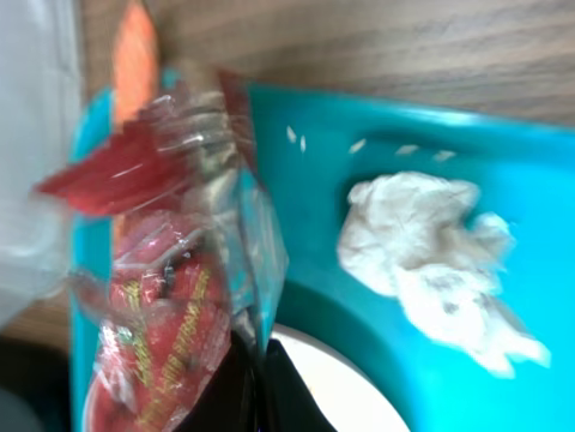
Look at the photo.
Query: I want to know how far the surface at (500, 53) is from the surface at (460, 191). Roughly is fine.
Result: 0.06 m
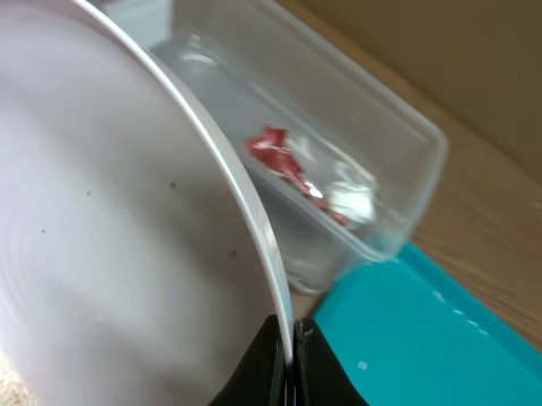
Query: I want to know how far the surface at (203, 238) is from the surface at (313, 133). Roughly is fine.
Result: 0.35 m
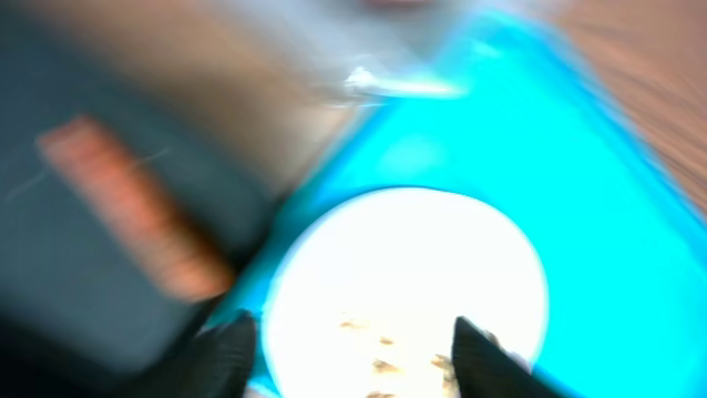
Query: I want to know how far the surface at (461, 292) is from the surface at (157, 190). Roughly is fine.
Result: 0.21 m
